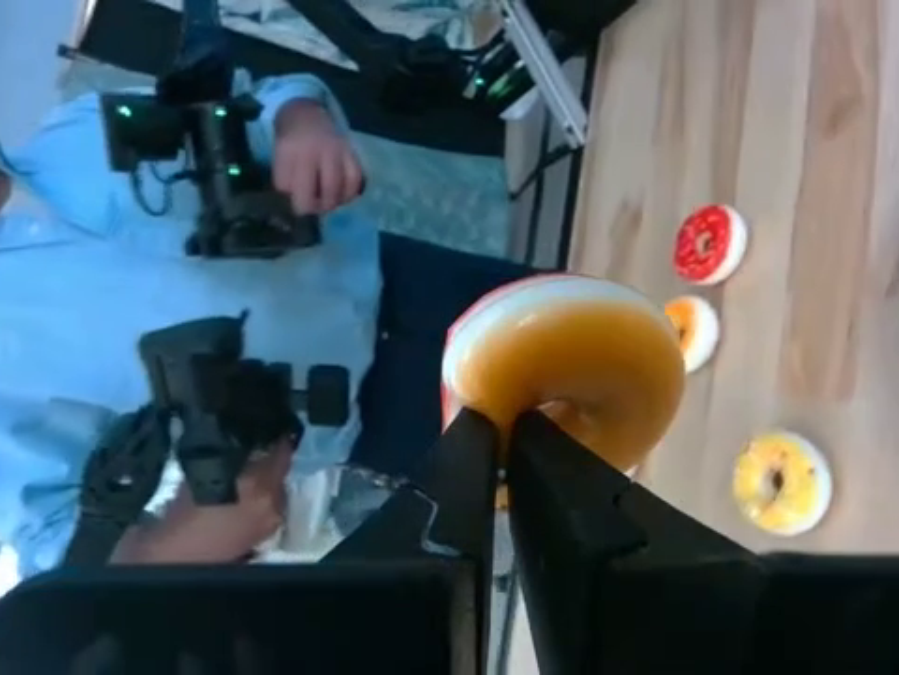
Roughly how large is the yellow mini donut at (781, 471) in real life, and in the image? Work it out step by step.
Actual size ≈ 4.7 cm
Edge pixels: (760, 527), (804, 440)
Size in the image = √((804 − 760)² + (527 − 440)²) = 97 px
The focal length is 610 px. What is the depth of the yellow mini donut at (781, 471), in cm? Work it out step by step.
Distance = focal length × actual size ÷ size in the image = 610 × 4.7 ÷ 97 = 29.6 cm
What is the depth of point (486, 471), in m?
0.080
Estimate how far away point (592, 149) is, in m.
0.545
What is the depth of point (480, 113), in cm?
76.7
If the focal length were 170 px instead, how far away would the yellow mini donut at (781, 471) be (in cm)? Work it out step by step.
Distance = focal length × actual size ÷ size in the image = 170 × 4.7 ÷ 97 = 8.2 cm
